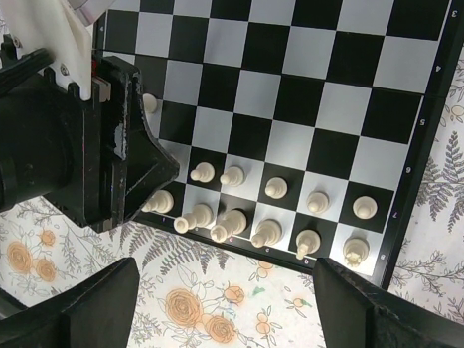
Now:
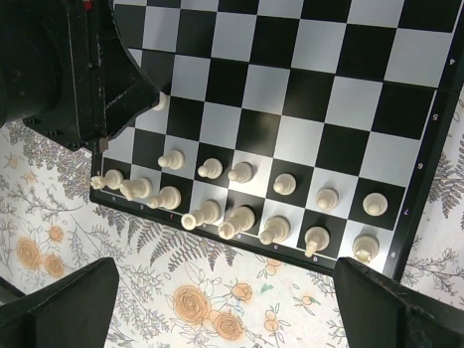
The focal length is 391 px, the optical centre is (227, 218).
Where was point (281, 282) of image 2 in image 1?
[273, 285]
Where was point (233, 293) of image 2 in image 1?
[226, 296]
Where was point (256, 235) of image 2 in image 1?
[248, 238]
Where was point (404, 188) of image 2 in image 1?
[393, 191]
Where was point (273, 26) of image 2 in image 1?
[264, 32]
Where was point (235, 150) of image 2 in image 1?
[227, 154]
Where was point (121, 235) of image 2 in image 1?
[114, 238]
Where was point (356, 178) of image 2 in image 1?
[346, 182]
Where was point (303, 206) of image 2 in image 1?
[294, 209]
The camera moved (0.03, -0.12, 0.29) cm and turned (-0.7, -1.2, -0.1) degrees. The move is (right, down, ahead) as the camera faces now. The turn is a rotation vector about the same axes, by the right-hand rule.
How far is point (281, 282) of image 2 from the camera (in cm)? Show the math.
Same point in image 1: (273, 285)
Lens distortion: small
Corrected for the turn = (273, 285) rotated by (0.7, 1.2, 0.1) degrees = (281, 280)
Shift in y = 280 - 282 = -2 px, too small to triangulate
Depth ≈ 33.1 cm
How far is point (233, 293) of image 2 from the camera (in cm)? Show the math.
Same point in image 1: (226, 296)
Lens distortion: small
Corrected for the turn = (226, 296) rotated by (0.7, 1.2, 0.1) degrees = (234, 291)
Shift in y = 291 - 293 = -2 px, too small to triangulate
Depth ≈ 35.2 cm
